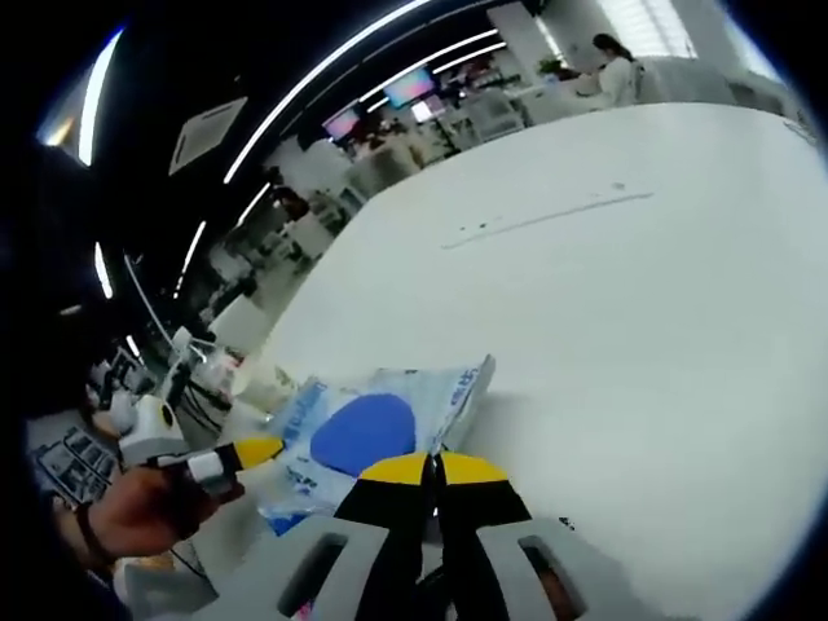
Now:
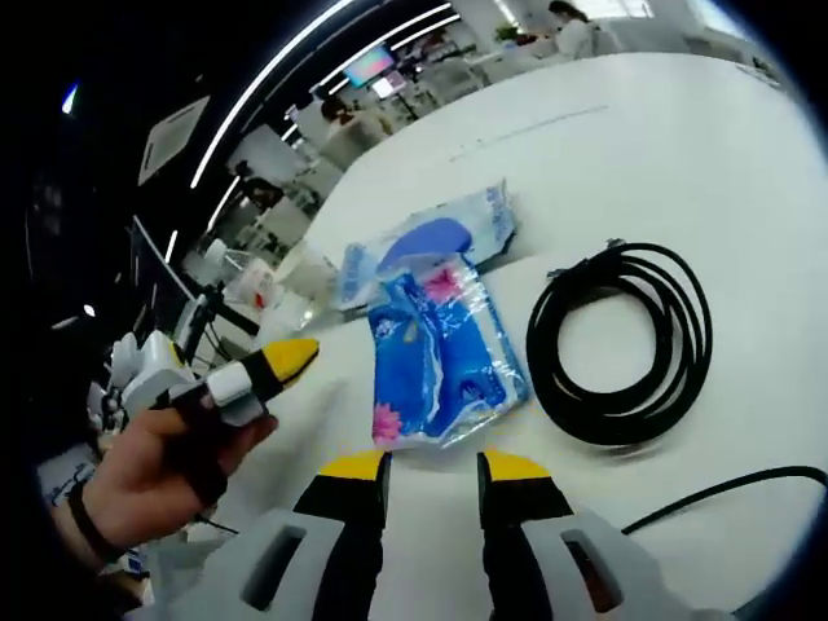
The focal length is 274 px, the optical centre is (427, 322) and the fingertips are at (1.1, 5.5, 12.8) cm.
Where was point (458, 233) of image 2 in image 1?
[405, 429]
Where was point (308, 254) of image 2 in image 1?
[260, 370]
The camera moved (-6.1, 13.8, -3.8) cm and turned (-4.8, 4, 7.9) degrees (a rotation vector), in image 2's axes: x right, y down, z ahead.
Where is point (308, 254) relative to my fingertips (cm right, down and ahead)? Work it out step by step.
In image 1: (260, 370)
Lens distortion: too large to triangulate
Depth ≈ 28.2 cm
Right of the camera ≈ -13.4 cm
Down from the camera ≈ -7.7 cm
Offset = (right, down, depth) − fingertips = (-13.4, -7.7, 28.2) − (1.1, 5.5, 12.8) = (-14.5, -13.2, 15.4) cm
Between the fingers? no
